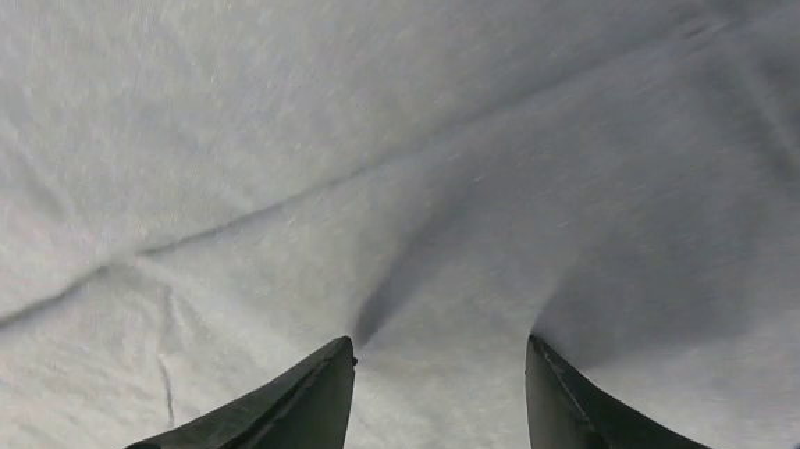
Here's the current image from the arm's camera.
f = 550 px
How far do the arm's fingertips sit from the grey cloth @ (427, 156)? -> roughly 5.4 centimeters
